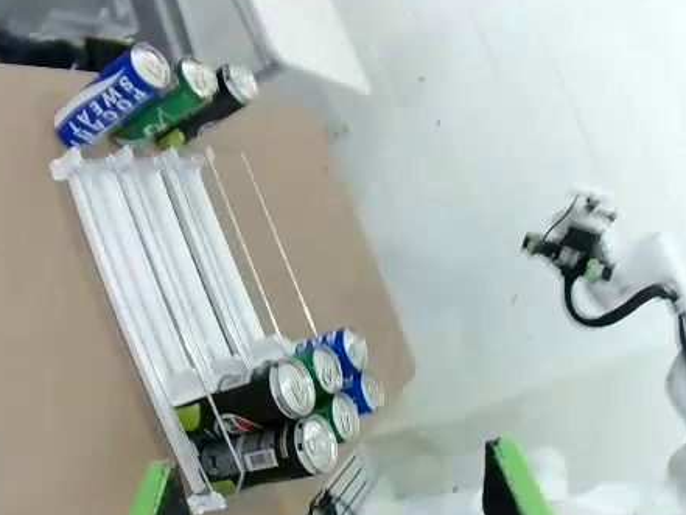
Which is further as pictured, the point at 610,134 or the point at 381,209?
the point at 381,209

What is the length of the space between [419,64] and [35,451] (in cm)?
190.5

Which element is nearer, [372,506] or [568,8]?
[372,506]

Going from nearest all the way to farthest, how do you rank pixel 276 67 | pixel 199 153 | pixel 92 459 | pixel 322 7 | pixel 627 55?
1. pixel 92 459
2. pixel 199 153
3. pixel 276 67
4. pixel 322 7
5. pixel 627 55

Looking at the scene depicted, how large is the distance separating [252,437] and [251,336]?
20.9 centimetres

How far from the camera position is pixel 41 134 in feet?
1.67

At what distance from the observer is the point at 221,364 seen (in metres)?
0.59

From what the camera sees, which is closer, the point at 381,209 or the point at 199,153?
the point at 199,153

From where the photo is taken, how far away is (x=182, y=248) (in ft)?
2.09

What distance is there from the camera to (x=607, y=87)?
1.76 meters

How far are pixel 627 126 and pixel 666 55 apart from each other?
307 mm

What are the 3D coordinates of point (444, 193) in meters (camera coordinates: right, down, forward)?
(0.370, -0.236, 2.042)

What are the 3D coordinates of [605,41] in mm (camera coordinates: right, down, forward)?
(912, -768, 1733)

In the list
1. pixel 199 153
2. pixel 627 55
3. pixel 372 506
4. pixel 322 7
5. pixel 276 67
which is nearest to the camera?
pixel 199 153

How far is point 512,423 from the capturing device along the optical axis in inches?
80.79

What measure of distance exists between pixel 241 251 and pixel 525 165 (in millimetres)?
1430

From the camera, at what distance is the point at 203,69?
1.866 feet

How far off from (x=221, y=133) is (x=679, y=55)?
5.472 feet

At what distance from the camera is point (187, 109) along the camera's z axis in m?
0.58

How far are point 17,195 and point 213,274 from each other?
0.27 m

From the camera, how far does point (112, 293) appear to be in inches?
20.58

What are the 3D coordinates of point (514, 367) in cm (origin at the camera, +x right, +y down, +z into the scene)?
(64.1, 40.9, 201.9)

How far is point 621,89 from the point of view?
68.51 inches
